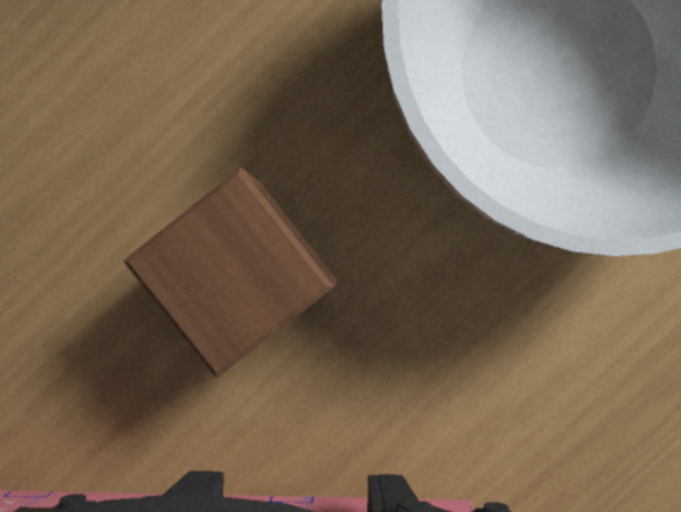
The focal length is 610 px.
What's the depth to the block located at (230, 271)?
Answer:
12.3 cm.
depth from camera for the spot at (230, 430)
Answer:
15.4 cm.
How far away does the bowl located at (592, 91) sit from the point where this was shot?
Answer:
14.8 cm.
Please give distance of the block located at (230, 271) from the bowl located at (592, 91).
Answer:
9.7 cm.
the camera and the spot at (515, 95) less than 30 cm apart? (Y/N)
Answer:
Y.
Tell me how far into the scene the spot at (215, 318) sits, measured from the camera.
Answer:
12.3 cm.
